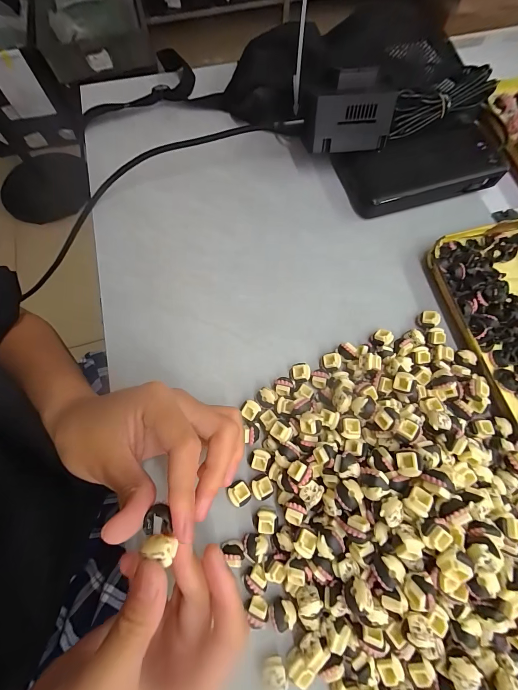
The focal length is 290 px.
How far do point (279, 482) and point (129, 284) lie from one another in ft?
0.711

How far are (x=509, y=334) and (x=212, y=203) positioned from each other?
0.981 feet

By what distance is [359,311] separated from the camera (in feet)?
0.876

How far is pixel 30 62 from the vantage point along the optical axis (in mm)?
1117

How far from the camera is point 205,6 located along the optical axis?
1.612 meters

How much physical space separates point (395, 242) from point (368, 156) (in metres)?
0.091

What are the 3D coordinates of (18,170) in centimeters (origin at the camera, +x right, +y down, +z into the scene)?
(-97.9, -71.4, 119.0)

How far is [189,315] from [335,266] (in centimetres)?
14.8

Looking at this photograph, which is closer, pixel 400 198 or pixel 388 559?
pixel 388 559

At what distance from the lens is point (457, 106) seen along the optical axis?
312 millimetres

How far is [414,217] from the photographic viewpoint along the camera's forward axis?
30.4 cm

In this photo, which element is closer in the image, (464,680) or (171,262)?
(464,680)

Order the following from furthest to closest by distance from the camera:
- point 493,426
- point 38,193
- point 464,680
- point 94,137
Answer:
1. point 38,193
2. point 94,137
3. point 493,426
4. point 464,680

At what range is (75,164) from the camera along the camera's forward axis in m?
1.348

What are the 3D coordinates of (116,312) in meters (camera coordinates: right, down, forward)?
(-0.129, -0.029, 0.264)

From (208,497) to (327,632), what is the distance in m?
0.116

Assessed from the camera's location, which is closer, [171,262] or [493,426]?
[493,426]

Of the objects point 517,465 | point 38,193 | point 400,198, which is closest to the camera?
point 517,465

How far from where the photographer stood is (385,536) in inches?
6.84

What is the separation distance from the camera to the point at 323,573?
7.09 inches

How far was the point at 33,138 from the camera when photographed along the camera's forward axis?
1338 mm

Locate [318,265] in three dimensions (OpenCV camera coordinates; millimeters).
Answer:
(58, -78, 286)

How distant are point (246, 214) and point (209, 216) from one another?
39 millimetres
